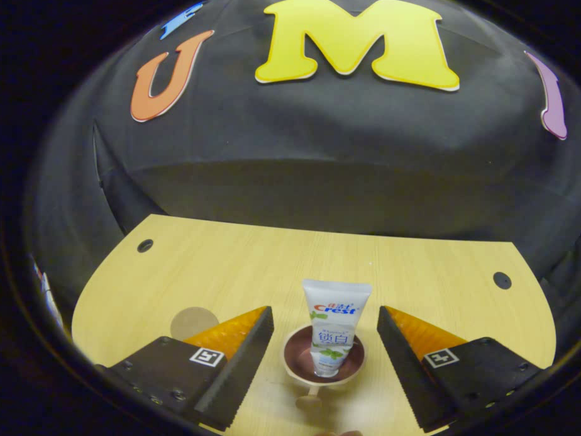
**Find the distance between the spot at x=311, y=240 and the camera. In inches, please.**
Depth: 15.9 in.

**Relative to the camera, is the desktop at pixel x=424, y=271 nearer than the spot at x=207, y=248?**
Yes

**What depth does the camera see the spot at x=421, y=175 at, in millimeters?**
Roughly 307 mm.

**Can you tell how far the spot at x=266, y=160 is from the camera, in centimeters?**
Estimated at 38.4 cm.

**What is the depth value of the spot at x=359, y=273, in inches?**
Roughly 12.0 in from the viewpoint.

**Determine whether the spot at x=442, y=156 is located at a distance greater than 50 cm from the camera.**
No

